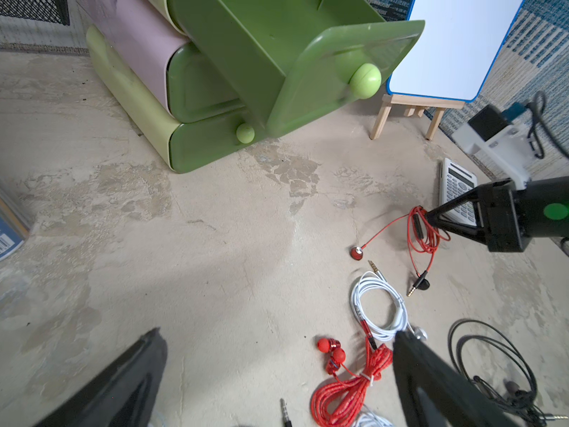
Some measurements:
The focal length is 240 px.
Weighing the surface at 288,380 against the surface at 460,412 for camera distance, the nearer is the surface at 460,412.
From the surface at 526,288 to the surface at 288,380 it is 42.1 centimetres.
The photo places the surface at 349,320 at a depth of 26.7 centimetres.
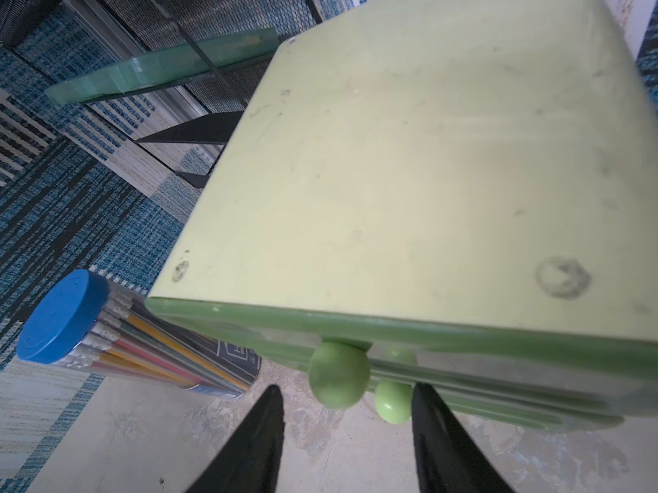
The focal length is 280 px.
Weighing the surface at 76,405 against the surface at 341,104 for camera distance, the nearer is the surface at 341,104.
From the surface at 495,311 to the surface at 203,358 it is 31.1 centimetres.
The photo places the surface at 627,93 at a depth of 7.0 centimetres.
